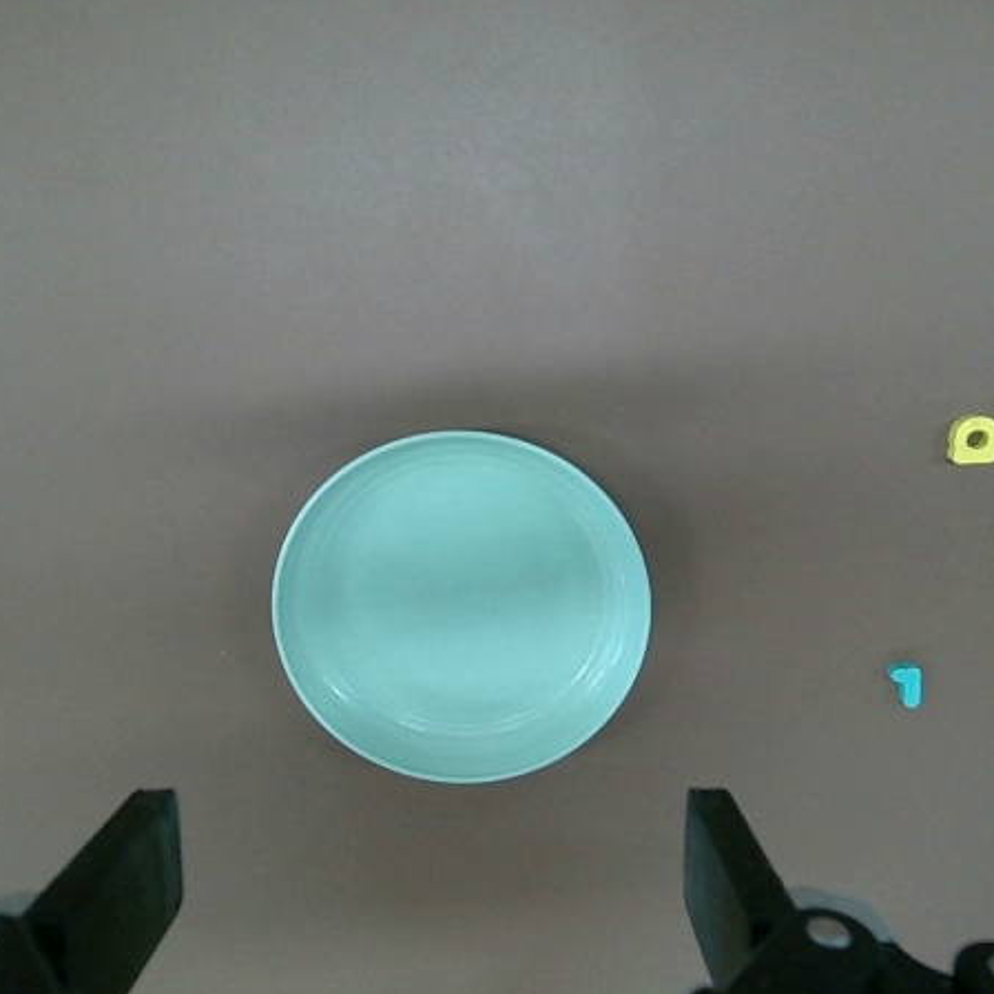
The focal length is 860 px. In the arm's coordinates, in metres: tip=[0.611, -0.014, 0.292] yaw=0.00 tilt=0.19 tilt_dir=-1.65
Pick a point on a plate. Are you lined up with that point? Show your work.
Plate: at (461, 594)
Spot straight below the gripper: (476, 453)
Offset right in the image ~ -0.011 m
Offset up in the image ~ -0.080 m
Image right, in the arm's axes = (cos(yaw), sin(yaw)) = (cos(0.00), sin(0.00)) = (1.000, 0.000)
Image up, in the arm's axes = (-sin(yaw), cos(yaw)) = (0.000, 1.000)
Move = offset right * image right + offset up * image up = -0.011 * (1.000, 0.000) + (-0.080) * (0.000, 1.000) = (-0.011, -0.080) m
Target = tip + move = (0.611, -0.014) + (-0.011, -0.080) = (0.600, -0.094) m
Length of the move = sqrt((-0.011)**2 + (-0.080)**2) = 0.081 m
Lined up (within 0.02 m)? 0.081 >= 0.02, so no
